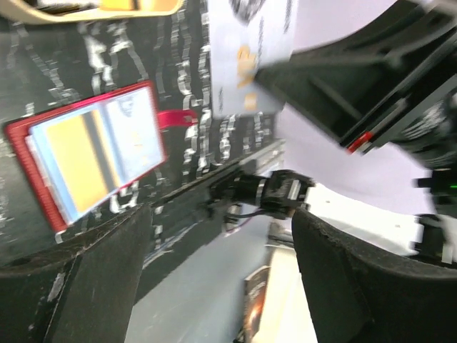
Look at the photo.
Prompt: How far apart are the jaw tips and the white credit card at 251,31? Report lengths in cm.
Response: 10.6

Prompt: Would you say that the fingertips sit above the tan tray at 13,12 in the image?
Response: no

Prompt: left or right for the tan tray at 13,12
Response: left

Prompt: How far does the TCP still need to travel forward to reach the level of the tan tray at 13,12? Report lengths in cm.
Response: 11.8

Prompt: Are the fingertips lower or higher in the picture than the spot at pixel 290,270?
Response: higher

